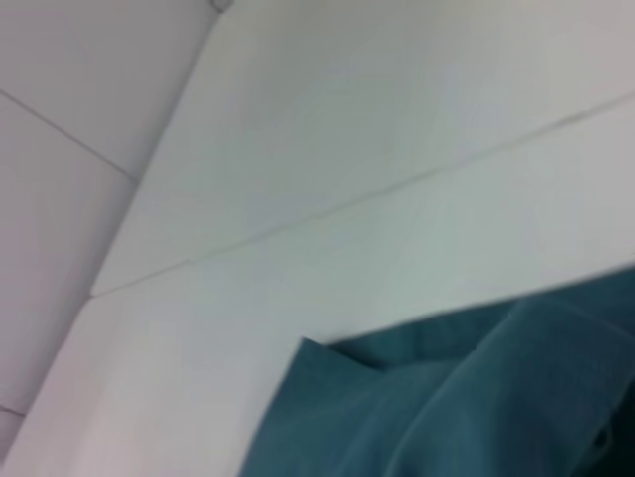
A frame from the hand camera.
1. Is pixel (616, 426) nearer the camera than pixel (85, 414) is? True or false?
true
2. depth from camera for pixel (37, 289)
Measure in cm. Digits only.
83.8
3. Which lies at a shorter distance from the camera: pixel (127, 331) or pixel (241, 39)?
pixel (127, 331)
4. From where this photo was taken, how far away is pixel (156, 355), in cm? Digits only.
59.4
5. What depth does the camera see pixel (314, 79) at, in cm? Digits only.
65.7
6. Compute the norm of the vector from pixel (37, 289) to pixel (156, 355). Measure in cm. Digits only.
33.9
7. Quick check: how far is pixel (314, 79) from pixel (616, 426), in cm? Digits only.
50.6
